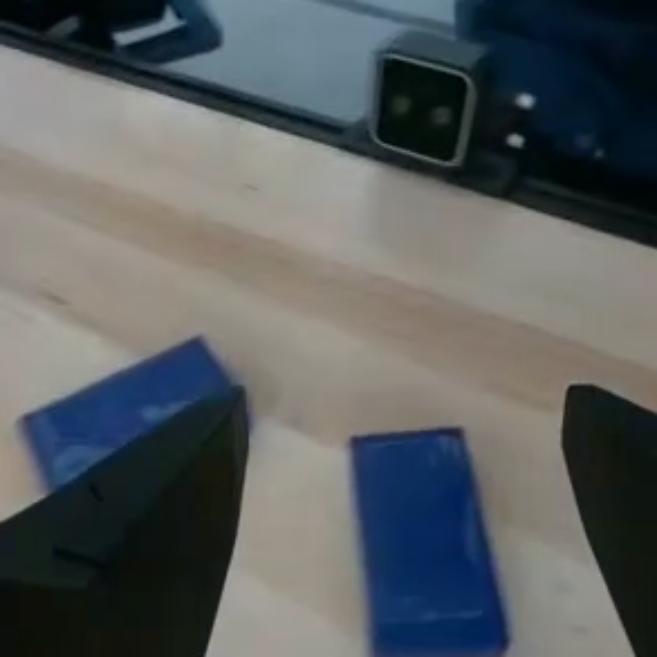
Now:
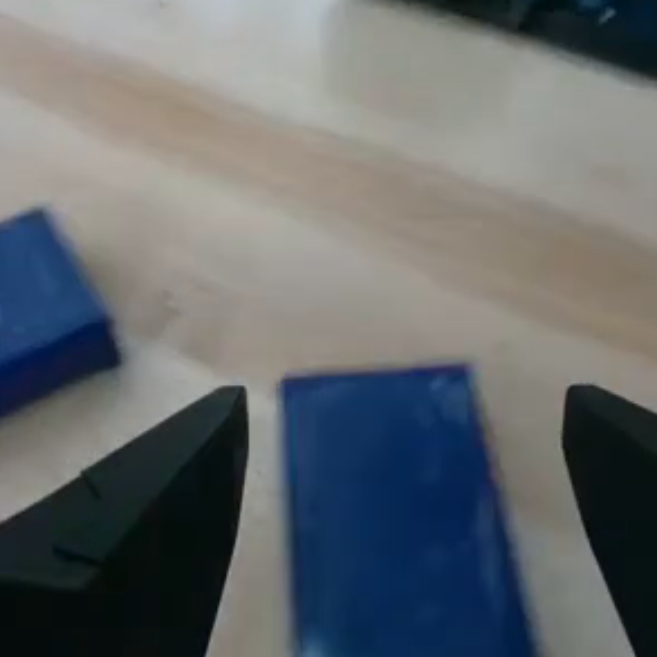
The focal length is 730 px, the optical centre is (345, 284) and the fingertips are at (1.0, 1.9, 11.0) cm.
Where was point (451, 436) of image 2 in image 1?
[450, 472]
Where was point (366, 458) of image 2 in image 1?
[401, 484]
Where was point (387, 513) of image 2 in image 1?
[413, 516]
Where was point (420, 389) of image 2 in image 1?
[431, 442]
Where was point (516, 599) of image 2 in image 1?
[490, 571]
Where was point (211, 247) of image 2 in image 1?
[301, 357]
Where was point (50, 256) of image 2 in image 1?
[206, 366]
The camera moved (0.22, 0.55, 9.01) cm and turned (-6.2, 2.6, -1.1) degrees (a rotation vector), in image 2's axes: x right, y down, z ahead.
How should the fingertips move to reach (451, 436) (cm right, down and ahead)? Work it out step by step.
In image 1: (450, 472)
Lens distortion: small
Corrected for the turn = (450, 472) rotated by (6.2, -2.6, 1.1) degrees = (412, 391)
Shift in y = 391 − 436 = -45 px
Pixels from centre = 391 − 284 = 107 px
Depth = (focal length × move down − pixels from centre × move ahead) ÷ shift = (730 × 0.55 − 107 × 9.01) ÷ (-45) = (401.5 − 964.07) ÷ (-45) = -562.57 ÷ (-45) = 12.5 cm
Right of the camera = (x − centre x) × depth ÷ focal length = (451 − 345) × 12.5 ÷ 730 = 1.8 cm
Down from the camera = (y − centre y) × depth ÷ focal length = (436 − 284) × 12.5 ÷ 730 = 2.6 cm
From the fingertips = (right, down, depth) − fingertips = (1.8, 2.6, 12.5) − (1.0, 1.9, 11.0) = (0.8, 0.7, 1.5) cm
Between the fingers? maybe
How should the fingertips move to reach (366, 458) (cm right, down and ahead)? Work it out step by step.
In image 1: (401, 484)
Lens distortion: small
Corrected for the turn = (401, 484) rotated by (6.2, -2.6, 1.1) degrees = (364, 402)
Shift in y = 402 − 458 = -56 px
Pixels from centre = 402 − 284 = 118 px
Depth = (focal length × move down − pixels from centre × move ahead) ÷ shift = (730 × 0.55 − 118 × 9.01) ÷ (-56) = (401.5 − 1063.18) ÷ (-56) = -661.68 ÷ (-56) = 11.8 cm
Right of the camera = (x − centre x) × depth ÷ focal length = (366 − 345) × 11.8 ÷ 730 = 0.3 cm
Down from the camera = (y − centre y) × depth ÷ focal length = (458 − 284) × 11.8 ÷ 730 = 2.8 cm
From the fingertips = (right, down, depth) − fingertips = (0.3, 2.8, 11.8) − (1.0, 1.9, 11.0) = (-0.7, 0.9, 0.8) cm
Between the fingers? maybe
